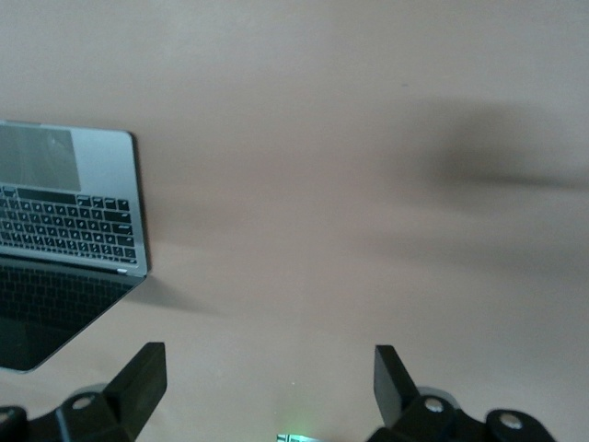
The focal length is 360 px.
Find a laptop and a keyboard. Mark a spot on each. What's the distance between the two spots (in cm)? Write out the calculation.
Laptop: at (75, 249), depth ≈ 53.0 cm
Keyboard: at (86, 226), depth ≈ 51.0 cm
Offset across the image ≈ 4.6 cm
Depth offset = 53.0 − 51.0 = 2.0 cm
Total distance = √(offset across the image² + depth offset²) = √(4.6² + 2.0²) = 5.0 cm
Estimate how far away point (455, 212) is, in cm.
43.1
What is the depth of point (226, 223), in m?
0.482
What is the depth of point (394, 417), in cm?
12.0
